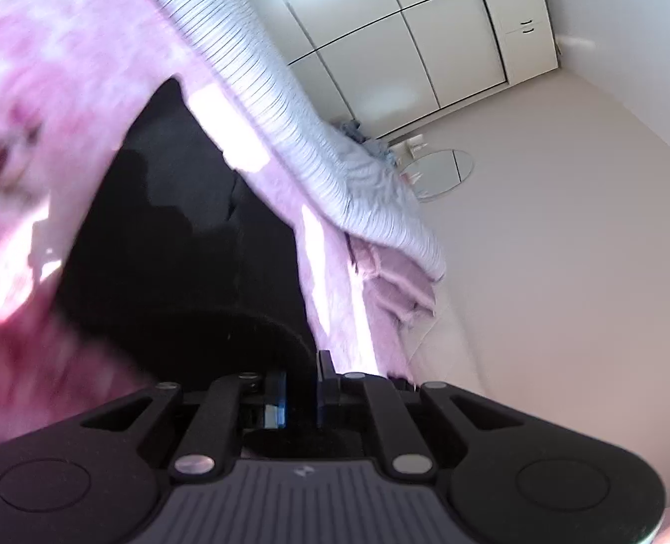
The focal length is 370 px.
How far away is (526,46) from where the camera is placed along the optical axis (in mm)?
2123

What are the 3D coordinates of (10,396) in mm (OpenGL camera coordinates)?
(-171, -69, -133)

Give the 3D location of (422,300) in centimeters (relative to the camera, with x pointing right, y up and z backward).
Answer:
(35.3, -11.2, -145.4)

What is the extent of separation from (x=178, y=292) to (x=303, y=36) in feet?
6.986

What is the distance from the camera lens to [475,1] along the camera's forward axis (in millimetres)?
1836

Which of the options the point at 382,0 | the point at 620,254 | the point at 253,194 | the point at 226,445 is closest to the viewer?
the point at 226,445

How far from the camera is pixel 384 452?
6.4cm

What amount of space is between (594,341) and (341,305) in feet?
4.089

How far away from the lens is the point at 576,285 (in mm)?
1515

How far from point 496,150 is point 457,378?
154.0 centimetres

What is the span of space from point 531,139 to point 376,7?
1278 mm

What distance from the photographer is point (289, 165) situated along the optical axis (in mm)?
982

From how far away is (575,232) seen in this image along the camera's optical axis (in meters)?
1.644

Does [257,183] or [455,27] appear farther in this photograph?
[455,27]

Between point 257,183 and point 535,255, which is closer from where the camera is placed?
point 257,183

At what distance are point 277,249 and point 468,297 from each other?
132.9 cm

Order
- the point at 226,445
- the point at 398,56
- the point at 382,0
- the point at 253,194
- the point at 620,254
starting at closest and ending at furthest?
the point at 226,445
the point at 253,194
the point at 620,254
the point at 382,0
the point at 398,56

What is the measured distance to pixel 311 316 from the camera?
0.698m

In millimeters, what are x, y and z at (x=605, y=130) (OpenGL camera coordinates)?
(1826, 915, -1847)

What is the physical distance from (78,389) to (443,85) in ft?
9.019

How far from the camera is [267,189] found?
0.778 meters

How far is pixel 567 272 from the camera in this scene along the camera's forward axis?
1570 millimetres

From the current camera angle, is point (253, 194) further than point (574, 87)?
No
